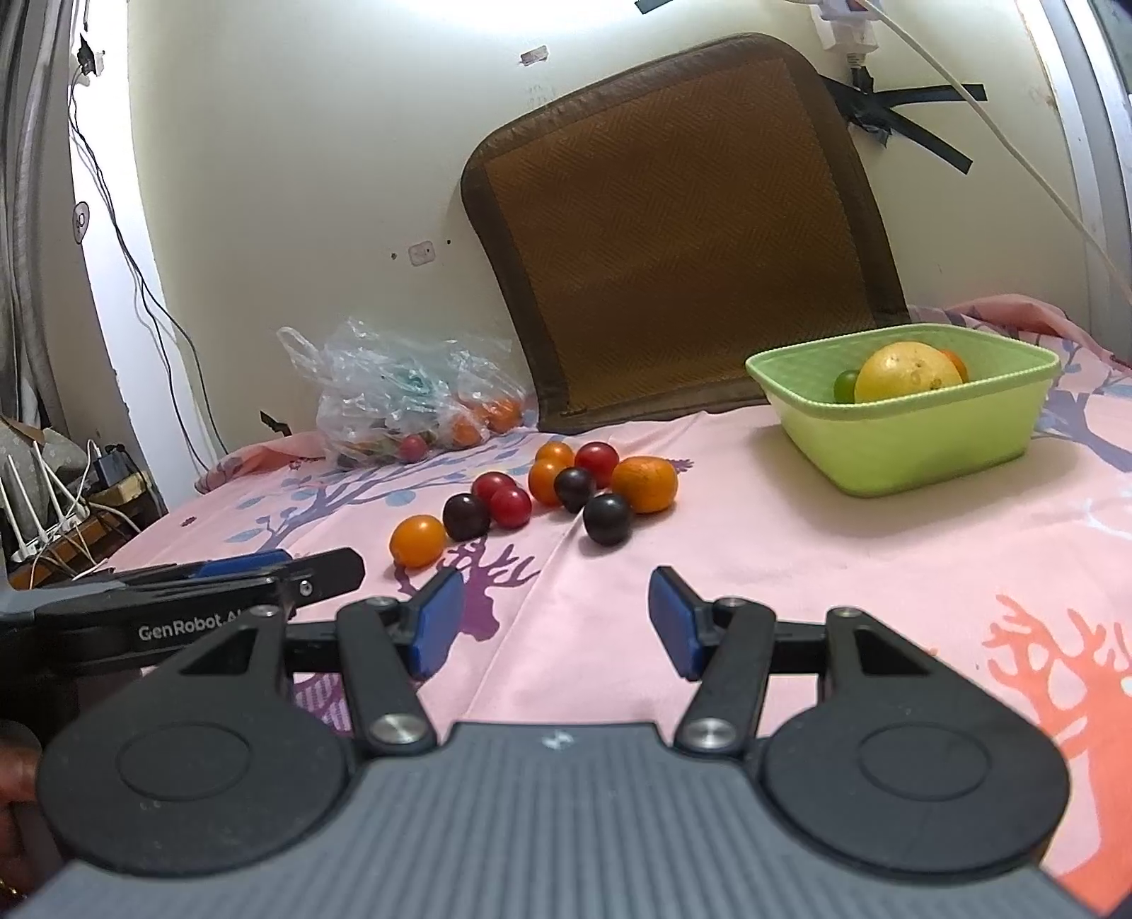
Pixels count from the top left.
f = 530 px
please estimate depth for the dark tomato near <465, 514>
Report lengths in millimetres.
Estimated at 318 mm.
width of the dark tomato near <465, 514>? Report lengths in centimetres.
My estimate is 3.0 cm.
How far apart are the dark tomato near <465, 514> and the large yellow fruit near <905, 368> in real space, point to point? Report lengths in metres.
Roughly 0.266 m.
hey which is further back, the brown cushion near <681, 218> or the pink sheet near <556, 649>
The brown cushion, it's more distant.
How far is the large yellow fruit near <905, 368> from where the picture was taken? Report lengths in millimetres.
Depth: 227 mm.
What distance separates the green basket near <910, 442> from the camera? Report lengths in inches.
It's roughly 8.1 in from the lens.
